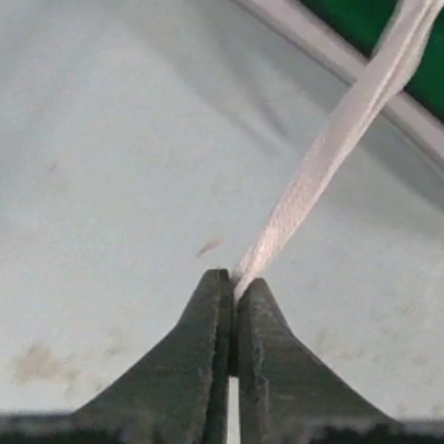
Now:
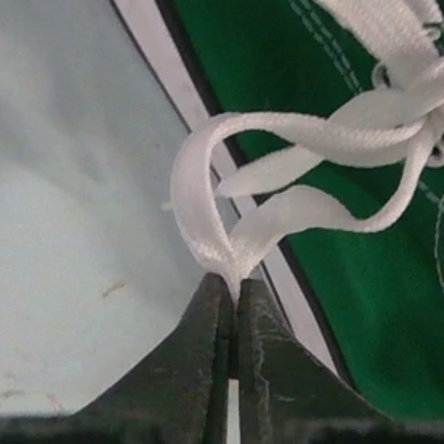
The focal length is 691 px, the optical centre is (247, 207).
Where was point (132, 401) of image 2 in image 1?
on the gripper
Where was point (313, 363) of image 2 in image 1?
on the gripper
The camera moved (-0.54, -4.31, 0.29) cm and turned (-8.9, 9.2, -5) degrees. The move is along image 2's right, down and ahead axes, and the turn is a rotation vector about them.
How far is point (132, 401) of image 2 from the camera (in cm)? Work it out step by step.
Match in image 1: it moves with the camera, so can't triangulate
Estimated depth: about 8.0 cm
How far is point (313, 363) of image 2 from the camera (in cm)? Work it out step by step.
Match in image 1: it moves with the camera, so can't triangulate
Estimated depth: about 9.5 cm
